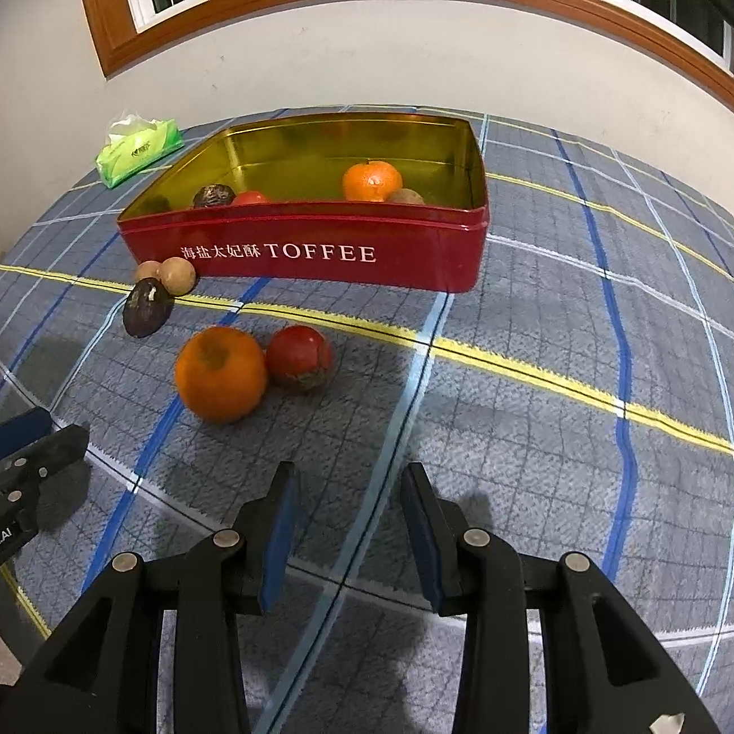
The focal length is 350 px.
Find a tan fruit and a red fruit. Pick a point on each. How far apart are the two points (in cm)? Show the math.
Tan fruit: pixel (406, 196), depth ≈ 19.5 cm
Red fruit: pixel (300, 357), depth ≈ 13.7 cm
Difference in the image plane ≈ 12.1 cm
Depth difference = 19.5 - 13.7 = 5.8 cm
Total distance = sqrt(difference in the image plane^2 + depth difference^2) = sqrt(12.1^2 + 5.8^2) = 13.4 cm
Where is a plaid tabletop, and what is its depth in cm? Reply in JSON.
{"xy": [549, 317], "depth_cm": 16.4}
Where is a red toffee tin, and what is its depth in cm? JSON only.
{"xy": [307, 253], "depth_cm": 17.6}
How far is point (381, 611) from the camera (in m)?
0.105
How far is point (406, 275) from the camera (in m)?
0.175
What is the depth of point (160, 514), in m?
0.128
